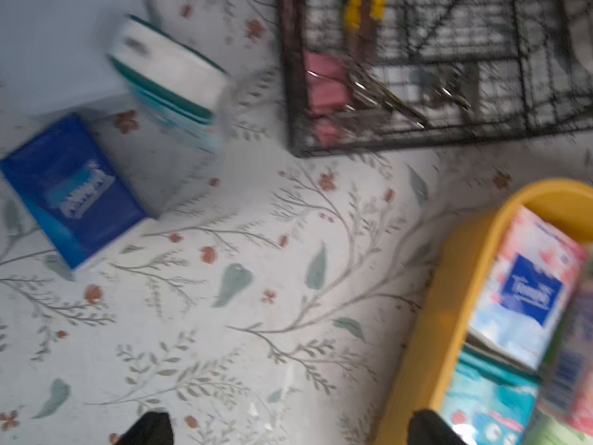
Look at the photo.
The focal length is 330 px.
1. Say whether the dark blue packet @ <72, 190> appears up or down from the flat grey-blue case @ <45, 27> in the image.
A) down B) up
A) down
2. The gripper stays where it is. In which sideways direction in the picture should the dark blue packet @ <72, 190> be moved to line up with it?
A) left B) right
B) right
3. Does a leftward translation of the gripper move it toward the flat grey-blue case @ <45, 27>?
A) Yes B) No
A) Yes
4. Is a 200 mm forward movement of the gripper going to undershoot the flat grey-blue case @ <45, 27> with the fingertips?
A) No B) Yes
A) No
